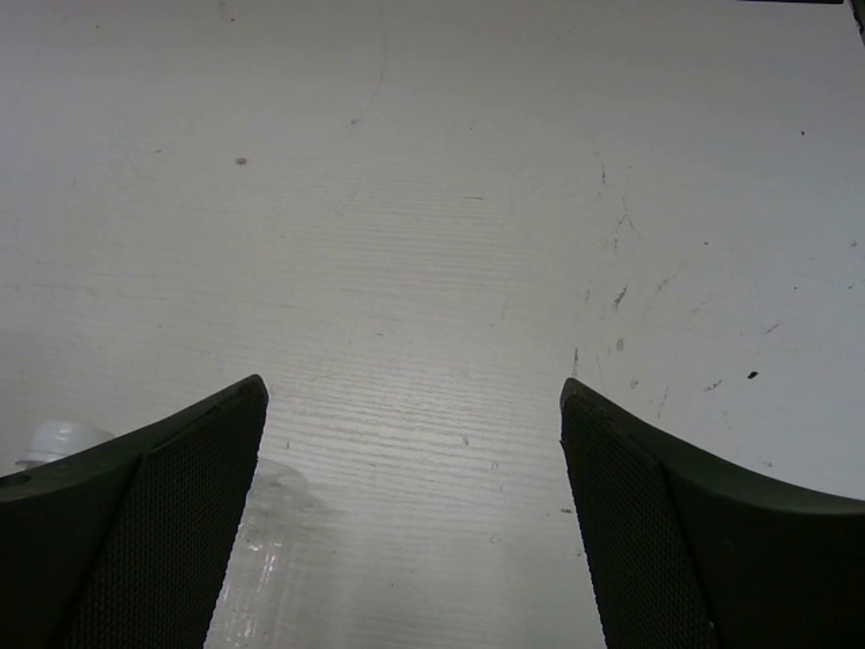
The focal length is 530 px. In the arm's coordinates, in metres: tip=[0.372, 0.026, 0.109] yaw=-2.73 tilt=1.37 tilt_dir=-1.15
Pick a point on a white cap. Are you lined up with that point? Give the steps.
White cap: at (56, 440)
Going straight down, the gripper lands at: (428, 471)
Error right in the picture ≈ -0.176 m
Error up in the picture ≈ 0.014 m
Picture right, in the arm's axes = (cos(yaw), sin(yaw)) = (cos(-2.73), sin(-2.73)) = (-0.916, -0.400)
Picture up, in the arm's axes = (-sin(yaw), cos(yaw)) = (0.400, -0.916)
Move = error right × picture right + error up × picture up = -0.176 × (-0.916, -0.400) + 0.014 × (0.400, -0.916) = (0.167, 0.058) m
Goal = tip + move = (0.372, 0.026) + (0.167, 0.058) = (0.539, 0.084) m
Length of the move = √(0.167² + 0.058²) = 0.177 m
Lined up (within 0.02 m)? 0.177 ≥ 0.02, so no
